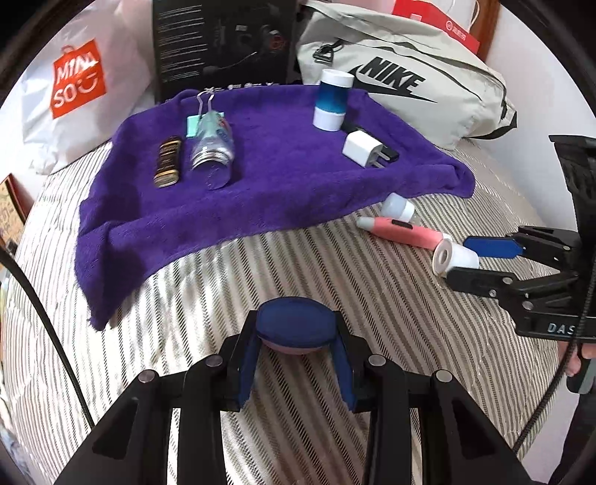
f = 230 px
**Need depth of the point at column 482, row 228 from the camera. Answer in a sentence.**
The distance from the camera to the point at column 482, row 228 is 0.195 metres.

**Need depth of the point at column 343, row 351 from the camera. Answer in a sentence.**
The distance from the camera to the point at column 343, row 351 is 0.081 metres.

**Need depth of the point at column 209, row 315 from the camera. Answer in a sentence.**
The distance from the camera to the point at column 209, row 315 is 0.123 metres.

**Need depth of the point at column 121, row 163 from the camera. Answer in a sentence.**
The distance from the camera to the point at column 121, row 163 is 0.152 metres.

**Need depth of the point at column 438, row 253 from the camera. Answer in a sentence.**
The distance from the camera to the point at column 438, row 253 is 0.151 metres.

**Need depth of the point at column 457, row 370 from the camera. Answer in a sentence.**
The distance from the camera to the point at column 457, row 370 is 0.114 metres.

